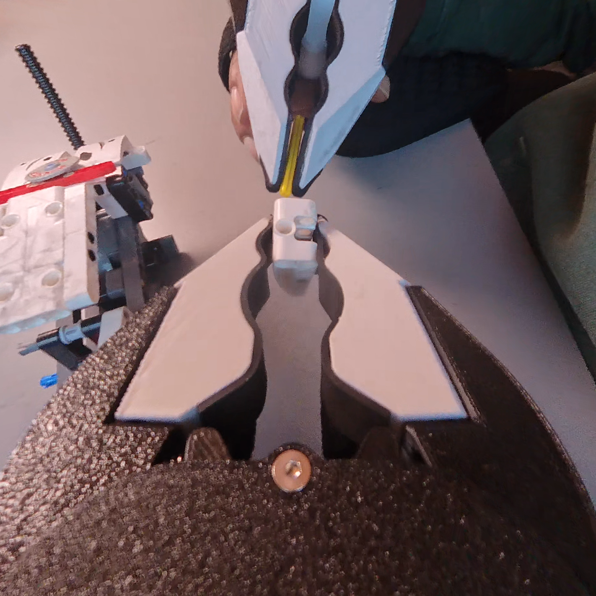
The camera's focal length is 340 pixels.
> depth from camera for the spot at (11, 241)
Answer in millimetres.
125 mm
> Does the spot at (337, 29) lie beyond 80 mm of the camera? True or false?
true
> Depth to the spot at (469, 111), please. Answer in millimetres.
250 mm
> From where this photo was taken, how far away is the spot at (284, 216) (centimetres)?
11.5 cm
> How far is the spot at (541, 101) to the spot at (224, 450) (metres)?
0.301 m
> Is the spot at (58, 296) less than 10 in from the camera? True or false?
true
